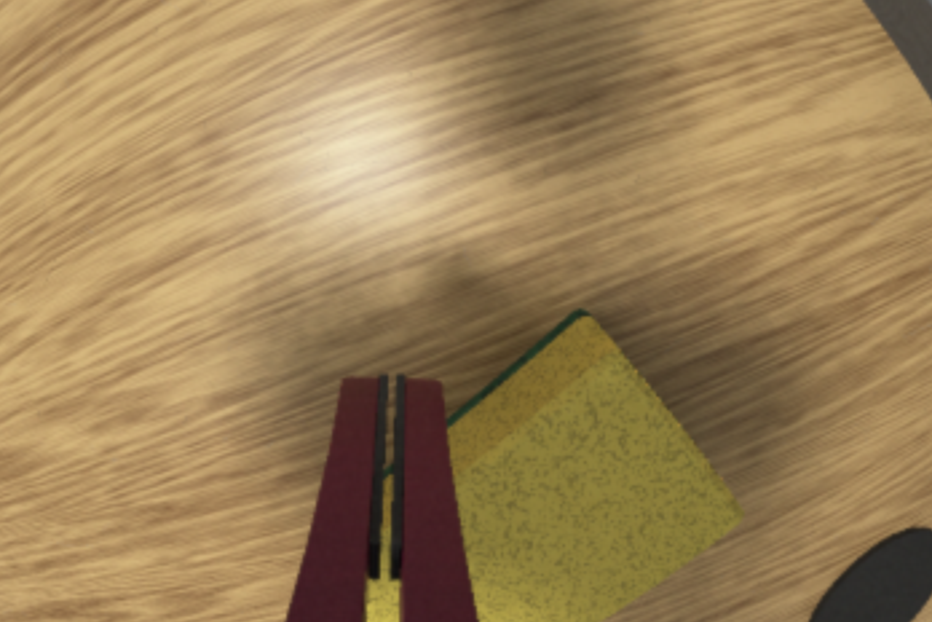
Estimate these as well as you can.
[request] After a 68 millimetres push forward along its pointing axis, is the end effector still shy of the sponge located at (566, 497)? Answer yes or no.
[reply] no
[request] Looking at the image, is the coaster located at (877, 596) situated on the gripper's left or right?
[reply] right
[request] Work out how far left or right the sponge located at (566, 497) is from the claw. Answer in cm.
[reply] 4.5 to the right
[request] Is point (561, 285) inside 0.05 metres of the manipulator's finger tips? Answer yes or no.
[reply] no
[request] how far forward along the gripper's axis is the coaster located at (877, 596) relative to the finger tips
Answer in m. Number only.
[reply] 0.032
